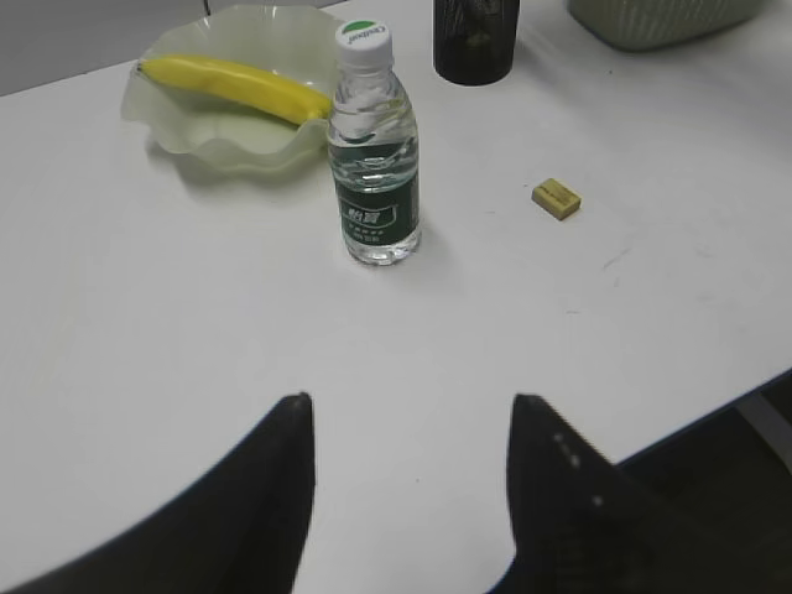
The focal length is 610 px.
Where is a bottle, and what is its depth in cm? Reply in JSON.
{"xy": [371, 160], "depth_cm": 37.2}
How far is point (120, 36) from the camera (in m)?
0.615
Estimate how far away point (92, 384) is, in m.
0.398
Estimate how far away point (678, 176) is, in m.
0.494
